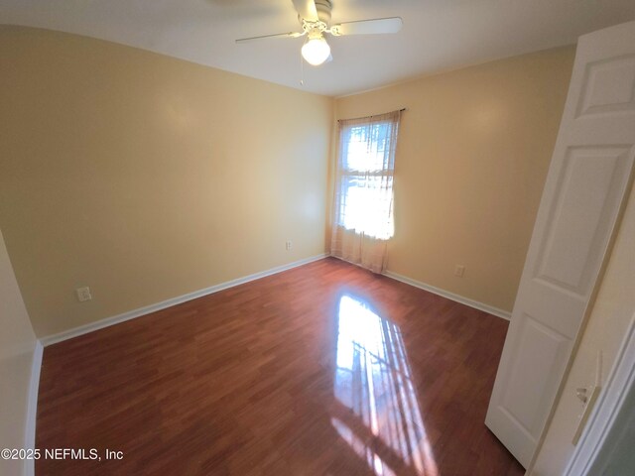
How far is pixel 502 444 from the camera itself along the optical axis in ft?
4.36

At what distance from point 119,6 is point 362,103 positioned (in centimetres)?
261

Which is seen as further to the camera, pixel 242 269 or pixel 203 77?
pixel 242 269

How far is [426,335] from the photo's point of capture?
7.27 ft

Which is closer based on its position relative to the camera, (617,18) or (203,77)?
(617,18)

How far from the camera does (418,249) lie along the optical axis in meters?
3.10

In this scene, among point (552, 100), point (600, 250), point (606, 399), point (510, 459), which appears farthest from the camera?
point (552, 100)

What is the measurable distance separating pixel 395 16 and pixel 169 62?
6.47ft

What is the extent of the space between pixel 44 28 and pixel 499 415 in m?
3.82

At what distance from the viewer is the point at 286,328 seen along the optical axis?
2.28m

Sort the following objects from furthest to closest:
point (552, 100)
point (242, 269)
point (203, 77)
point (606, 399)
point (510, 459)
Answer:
point (242, 269), point (203, 77), point (552, 100), point (510, 459), point (606, 399)

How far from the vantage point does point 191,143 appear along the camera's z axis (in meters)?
2.49

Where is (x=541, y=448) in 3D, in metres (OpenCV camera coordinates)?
(0.88, 0.83, 0.97)

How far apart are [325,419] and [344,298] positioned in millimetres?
1451

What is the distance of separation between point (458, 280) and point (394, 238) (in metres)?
0.91

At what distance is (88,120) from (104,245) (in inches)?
40.6

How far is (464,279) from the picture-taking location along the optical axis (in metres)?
2.76

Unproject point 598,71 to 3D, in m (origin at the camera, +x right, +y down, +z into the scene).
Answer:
(1.03, -0.61, 0.90)

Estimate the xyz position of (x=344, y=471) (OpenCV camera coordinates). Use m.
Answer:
(0.13, 1.14, 1.20)

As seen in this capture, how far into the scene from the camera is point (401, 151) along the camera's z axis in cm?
305

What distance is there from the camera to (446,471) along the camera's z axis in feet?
3.99

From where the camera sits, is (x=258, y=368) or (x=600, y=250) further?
(x=258, y=368)

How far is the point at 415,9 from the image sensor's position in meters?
1.54
